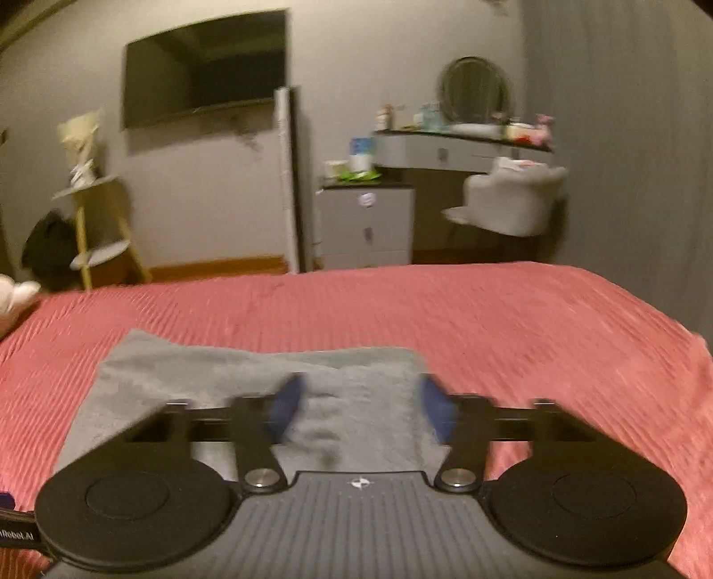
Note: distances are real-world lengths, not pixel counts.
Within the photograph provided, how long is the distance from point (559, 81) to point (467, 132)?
635 millimetres

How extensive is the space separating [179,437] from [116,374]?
30.9 cm

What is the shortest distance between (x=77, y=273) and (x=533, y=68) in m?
2.883

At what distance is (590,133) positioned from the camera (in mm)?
1131

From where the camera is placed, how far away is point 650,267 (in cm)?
95.6

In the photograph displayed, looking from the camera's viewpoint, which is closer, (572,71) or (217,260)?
(572,71)

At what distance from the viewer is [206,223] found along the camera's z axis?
1.761 metres

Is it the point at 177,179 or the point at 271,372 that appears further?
the point at 177,179

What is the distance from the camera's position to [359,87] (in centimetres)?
149.4

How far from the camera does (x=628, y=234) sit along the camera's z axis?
105.2 centimetres

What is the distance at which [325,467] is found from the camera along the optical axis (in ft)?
0.737

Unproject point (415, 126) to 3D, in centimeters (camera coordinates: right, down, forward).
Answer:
(27.2, -94.9, 157.8)

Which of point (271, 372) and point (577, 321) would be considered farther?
point (577, 321)

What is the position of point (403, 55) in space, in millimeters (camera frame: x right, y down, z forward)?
(213, -1346, 1424)

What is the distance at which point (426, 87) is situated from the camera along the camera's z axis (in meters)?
1.516

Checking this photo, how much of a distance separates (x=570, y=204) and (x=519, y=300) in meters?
1.231

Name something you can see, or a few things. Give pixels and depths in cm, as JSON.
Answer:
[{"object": "yellow-legged side table", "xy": [98, 222], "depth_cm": 153.2}, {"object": "white chair", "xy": [512, 200], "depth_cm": 127.9}, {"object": "wall TV", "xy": [205, 66], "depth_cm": 129.9}, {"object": "pants", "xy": [231, 379], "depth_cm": 28.8}]

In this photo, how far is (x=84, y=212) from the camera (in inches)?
57.00
